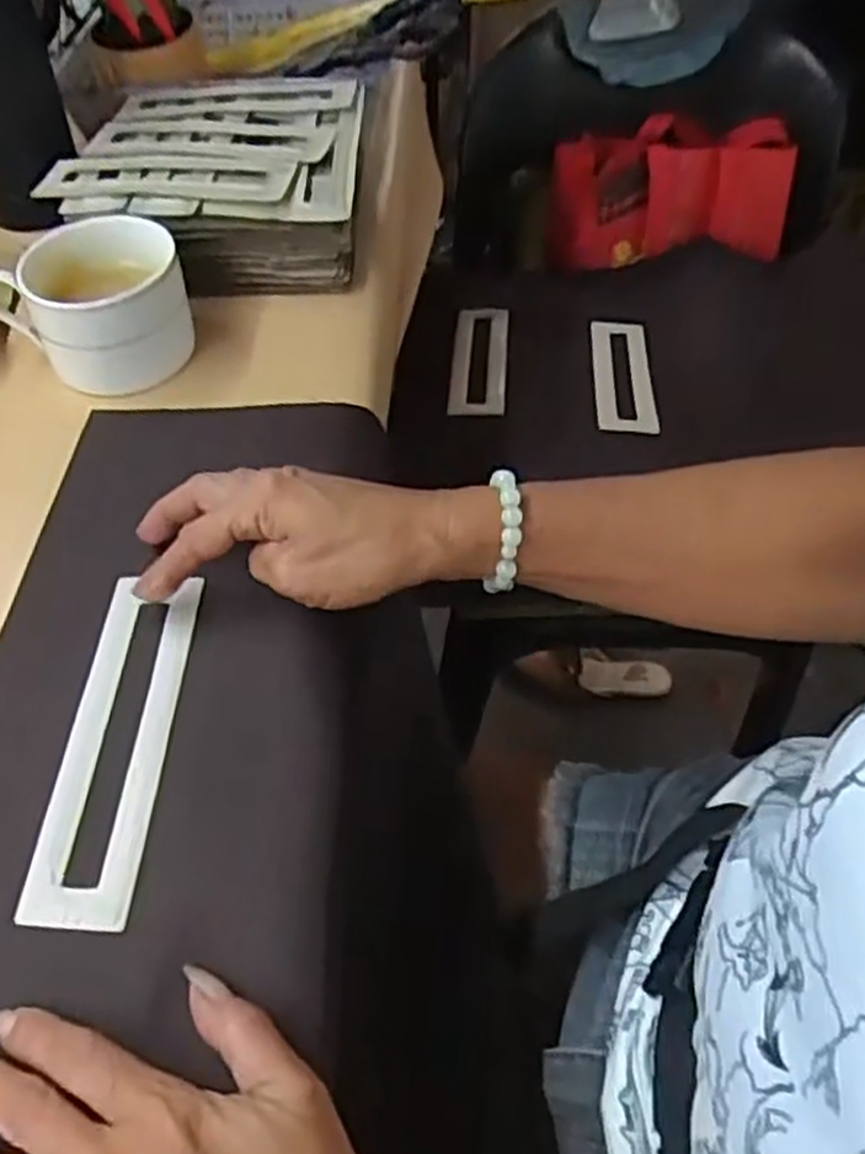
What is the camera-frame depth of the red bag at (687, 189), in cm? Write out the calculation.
Edges: (549, 194), (793, 183)
Real size across the view ≈ 24.9 cm
Size in the image = √((793 - 549)² + (194 - 183)²) = 244 px
Focal length ≈ 880 px
Depth = focal length · real size / size in the image = 880 · 24.9 / 244 = 89.8 cm
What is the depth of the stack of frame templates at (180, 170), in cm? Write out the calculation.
Edges: (34, 193), (357, 193)
Real size across the view ≈ 20.9 cm
Size in the image = 357 - 34 = 323 px
Depth = focal length · real size / size in the image = 880 · 20.9 / 323 = 56.9 cm
